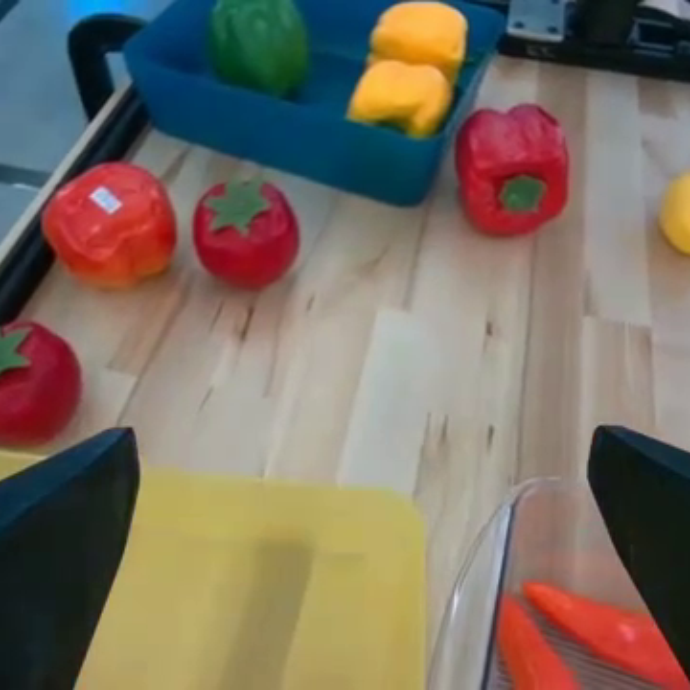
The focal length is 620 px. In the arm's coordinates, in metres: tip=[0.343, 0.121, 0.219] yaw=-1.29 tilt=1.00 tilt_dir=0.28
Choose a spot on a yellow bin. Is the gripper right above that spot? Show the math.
Yellow bin: at (269, 595)
Going straight down, the gripper lands at: (329, 685)
Offset right in the picture ≈ -0.029 m
Offset up in the picture ≈ 0.040 m
Picture right, in the arm's axes = (cos(yaw), sin(yaw)) = (cos(-1.29), sin(-1.29)) = (0.277, -0.961)
Picture up, in the arm's axes = (-sin(yaw), cos(yaw)) = (0.961, 0.277)
Move = offset right · picture right + offset up · picture up = -0.029 · (0.277, -0.961) + 0.040 · (0.961, 0.277) = (0.030, 0.039) m
New position = tip + move = (0.343, 0.121) + (0.030, 0.039) = (0.373, 0.160) m
Length of the move = √(0.030² + 0.039²) = 0.049 m
Lined up (within 0.02 m)? 0.049 ≥ 0.02, so no
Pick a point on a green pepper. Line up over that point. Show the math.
Green pepper: at (255, 31)
Going straight down, the gripper lands at: (329, 685)
Offset right in the picture ≈ -0.050 m
Offset up in the picture ≈ 0.426 m
Picture right, in the arm's axes = (cos(yaw), sin(yaw)) = (cos(-1.29), sin(-1.29)) = (0.277, -0.961)
Picture up, in the arm's axes = (-sin(yaw), cos(yaw)) = (0.961, 0.277)
Move = offset right · picture right + offset up · picture up = -0.050 · (0.277, -0.961) + 0.426 · (0.961, 0.277) = (0.396, 0.166) m
New position = tip + move = (0.343, 0.121) + (0.396, 0.166) = (0.739, 0.287) m
Length of the move = √(0.396² + 0.166²) = 0.429 m
Lined up before the move (within 0.02 m)? 0.429 ≥ 0.02, so no
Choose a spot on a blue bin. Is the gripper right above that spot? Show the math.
Blue bin: at (294, 135)
Going straight down, the gripper lands at: (329, 685)
Offset right in the picture ≈ -0.020 m
Offset up in the picture ≈ 0.336 m
Picture right, in the arm's axes = (cos(yaw), sin(yaw)) = (cos(-1.29), sin(-1.29)) = (0.277, -0.961)
Picture up, in the arm's axes = (-sin(yaw), cos(yaw)) = (0.961, 0.277)
Move = offset right · picture right + offset up · picture up = -0.020 · (0.277, -0.961) + 0.336 · (0.961, 0.277) = (0.317, 0.112) m
New position = tip + move = (0.343, 0.121) + (0.317, 0.112) = (0.660, 0.233) m
Length of the move = √(0.317² + 0.112²) = 0.336 m
Lined up (within 0.02 m)? 0.336 ≥ 0.02, so no
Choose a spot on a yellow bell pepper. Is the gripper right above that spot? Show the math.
Yellow bell pepper: at (405, 92)
Going straight down, the gripper lands at: (329, 685)
Offset right in the picture ≈ 0.057 m
Offset up in the picture ≈ 0.350 m
Picture right, in the arm's axes = (cos(yaw), sin(yaw)) = (cos(-1.29), sin(-1.29)) = (0.277, -0.961)
Picture up, in the arm's axes = (-sin(yaw), cos(yaw)) = (0.961, 0.277)
Move = offset right · picture right + offset up · picture up = 0.057 · (0.277, -0.961) + 0.350 · (0.961, 0.277) = (0.352, 0.042) m
New position = tip + move = (0.343, 0.121) + (0.352, 0.042) = (0.695, 0.163) m
Length of the move = √(0.352² + 0.042²) = 0.354 m
Lined up (within 0.02 m)? 0.354 ≥ 0.02, so no
